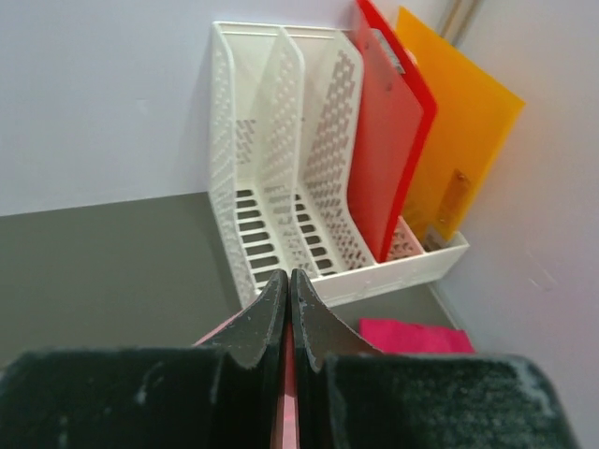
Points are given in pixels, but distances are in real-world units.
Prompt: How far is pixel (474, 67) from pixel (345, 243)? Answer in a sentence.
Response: I'd say 0.277 meters.

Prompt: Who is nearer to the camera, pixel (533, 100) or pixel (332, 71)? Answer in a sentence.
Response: That would be pixel (533, 100).

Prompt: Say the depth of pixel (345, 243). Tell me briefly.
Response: 0.546 meters.

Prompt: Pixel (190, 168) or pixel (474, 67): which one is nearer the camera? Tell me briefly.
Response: Pixel (474, 67), I think.

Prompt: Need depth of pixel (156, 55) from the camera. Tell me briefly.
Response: 0.424 meters, roughly.

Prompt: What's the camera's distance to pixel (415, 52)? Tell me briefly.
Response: Depth: 0.461 meters.

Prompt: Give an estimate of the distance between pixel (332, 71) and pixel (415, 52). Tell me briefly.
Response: Around 0.110 meters.

